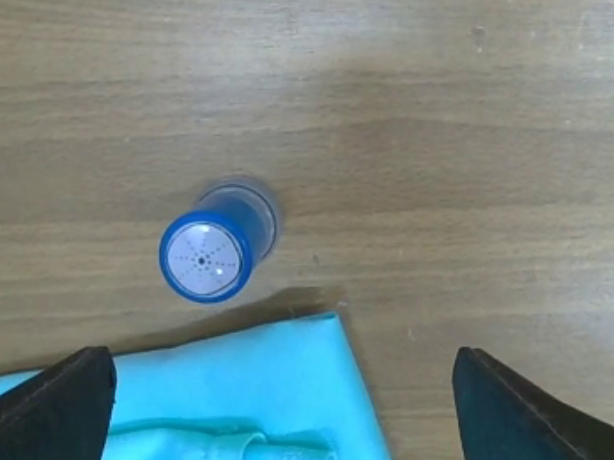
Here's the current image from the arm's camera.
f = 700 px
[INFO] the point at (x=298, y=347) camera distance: 247 millimeters
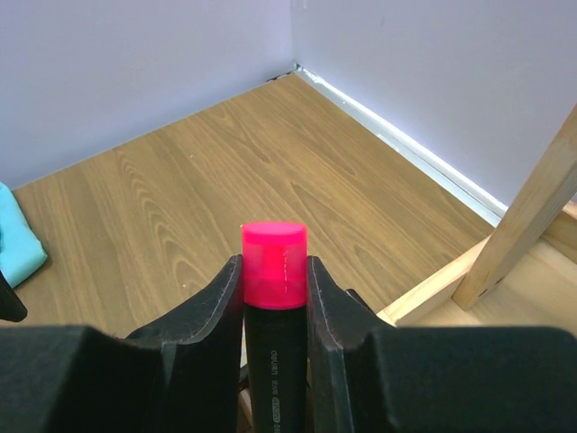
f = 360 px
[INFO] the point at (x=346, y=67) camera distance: 548 millimeters
